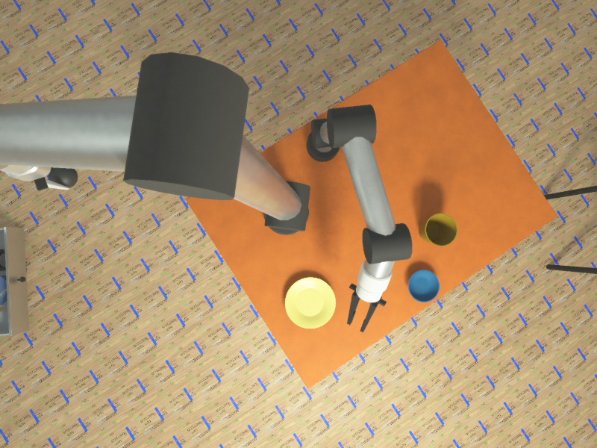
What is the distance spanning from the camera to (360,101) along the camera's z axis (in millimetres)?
1081

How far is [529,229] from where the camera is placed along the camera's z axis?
1090 millimetres

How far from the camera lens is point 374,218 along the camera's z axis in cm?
69.8

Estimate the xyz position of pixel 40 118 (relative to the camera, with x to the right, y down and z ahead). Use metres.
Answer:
(-0.266, -0.109, 0.375)

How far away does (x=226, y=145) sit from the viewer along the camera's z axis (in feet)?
1.030

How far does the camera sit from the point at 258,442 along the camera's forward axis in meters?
1.862

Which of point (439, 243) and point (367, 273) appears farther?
point (439, 243)

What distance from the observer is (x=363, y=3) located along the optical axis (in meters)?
2.017

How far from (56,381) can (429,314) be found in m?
1.941

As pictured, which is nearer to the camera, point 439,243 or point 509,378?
point 439,243

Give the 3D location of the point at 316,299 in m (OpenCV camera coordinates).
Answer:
(0.050, 0.214, 1.039)

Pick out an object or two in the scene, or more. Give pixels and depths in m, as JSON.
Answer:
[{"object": "cup", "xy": [439, 230], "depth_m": 1.070}, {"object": "bowl", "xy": [423, 286], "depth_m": 1.059}, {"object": "plate", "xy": [310, 302], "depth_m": 1.038}, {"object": "ball", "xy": [63, 176], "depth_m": 0.800}]

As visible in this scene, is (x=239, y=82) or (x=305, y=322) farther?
(x=305, y=322)

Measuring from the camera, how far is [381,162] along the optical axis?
3.528 ft

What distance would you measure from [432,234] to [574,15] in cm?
198.5

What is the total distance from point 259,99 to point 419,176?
116.9 centimetres

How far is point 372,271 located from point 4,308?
1966 mm

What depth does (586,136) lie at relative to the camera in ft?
6.727
